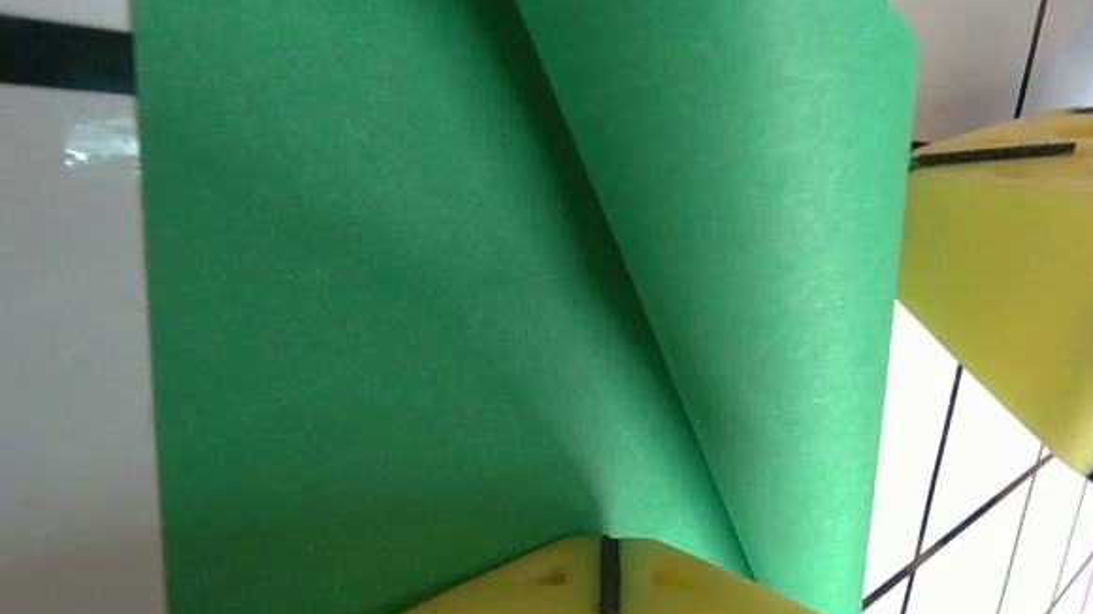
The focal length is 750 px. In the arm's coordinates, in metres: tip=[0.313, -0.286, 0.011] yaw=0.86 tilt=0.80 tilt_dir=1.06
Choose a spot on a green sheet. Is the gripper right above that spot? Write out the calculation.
Green sheet: pixel (524, 238)
Spot straight below the gripper: (592, 563)
Offset right in the image ~ -0.009 m
Offset up in the image ~ 0.045 m
Image right, in the arm's axes = (cos(yaw), sin(yaw)) = (cos(0.86), sin(0.86)) = (0.652, 0.758)
Image up, in the arm's axes = (-sin(yaw), cos(yaw)) = (-0.758, 0.652)
Move = offset right * image right + offset up * image up = -0.009 * (0.652, 0.758) + 0.045 * (-0.758, 0.652) = (-0.040, 0.023) m
Target = tip + move = (0.313, -0.286) + (-0.040, 0.023) = (0.273, -0.263) m
Distance to move = sqrt((-0.040)**2 + 0.023**2) = 0.046 m
Lined up (within 0.02 m)? 0.046 >= 0.02, so no
